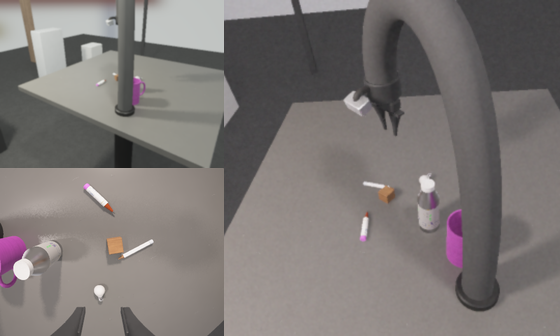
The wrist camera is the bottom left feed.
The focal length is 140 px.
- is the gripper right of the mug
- yes
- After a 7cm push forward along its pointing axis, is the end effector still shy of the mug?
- yes
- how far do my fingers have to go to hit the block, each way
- right by 2.5cm; up by 2.9cm; forward by 19.9cm
